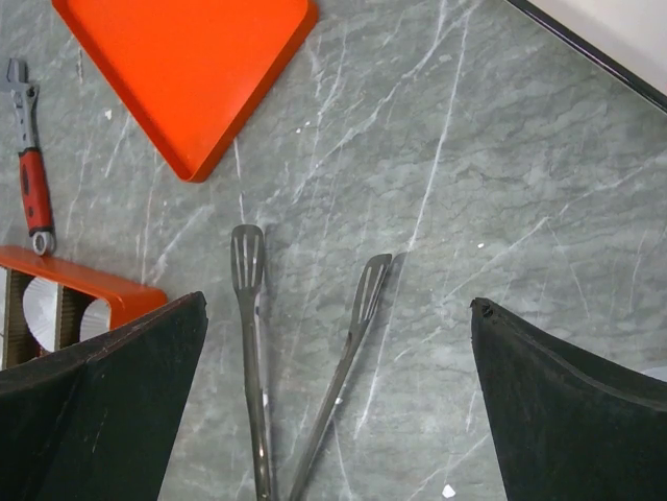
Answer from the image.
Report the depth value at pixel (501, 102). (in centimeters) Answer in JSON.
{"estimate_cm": 30.2}
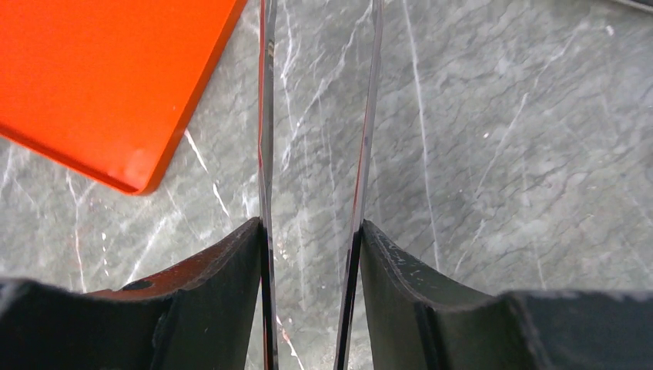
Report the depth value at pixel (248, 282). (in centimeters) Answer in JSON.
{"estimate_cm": 11.5}
